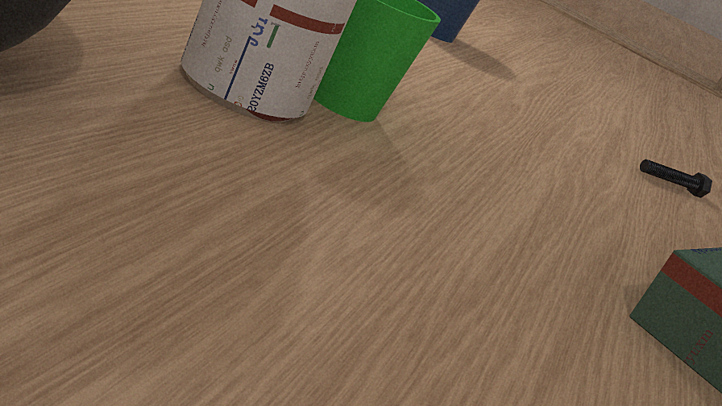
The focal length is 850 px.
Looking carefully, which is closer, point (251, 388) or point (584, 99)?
point (251, 388)

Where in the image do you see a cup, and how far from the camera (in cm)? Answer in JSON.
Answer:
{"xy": [374, 55], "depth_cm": 51.4}

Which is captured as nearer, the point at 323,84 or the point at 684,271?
the point at 684,271

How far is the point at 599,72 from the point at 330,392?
981mm

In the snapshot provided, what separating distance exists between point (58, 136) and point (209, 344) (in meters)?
0.132

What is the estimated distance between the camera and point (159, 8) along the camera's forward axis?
56.6cm

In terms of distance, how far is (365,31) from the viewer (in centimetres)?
50.7

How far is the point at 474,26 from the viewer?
3.447ft

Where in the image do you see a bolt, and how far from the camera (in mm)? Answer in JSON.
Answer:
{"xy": [692, 183], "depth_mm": 758}

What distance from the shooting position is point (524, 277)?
1.435 ft

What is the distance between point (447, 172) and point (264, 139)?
0.436ft

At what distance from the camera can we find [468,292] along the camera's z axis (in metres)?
0.394

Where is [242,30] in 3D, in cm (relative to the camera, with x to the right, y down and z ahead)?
(-6.1, -9.0, 44.2)

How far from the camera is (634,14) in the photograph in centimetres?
247.0

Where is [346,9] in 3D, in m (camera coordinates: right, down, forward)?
(-0.008, -0.104, 0.456)

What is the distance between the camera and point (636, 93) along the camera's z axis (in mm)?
1154

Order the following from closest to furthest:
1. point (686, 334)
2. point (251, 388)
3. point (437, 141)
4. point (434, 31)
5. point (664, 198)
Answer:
point (251, 388)
point (686, 334)
point (437, 141)
point (664, 198)
point (434, 31)

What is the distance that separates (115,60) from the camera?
0.454 m

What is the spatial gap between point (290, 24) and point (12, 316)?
23.8 centimetres
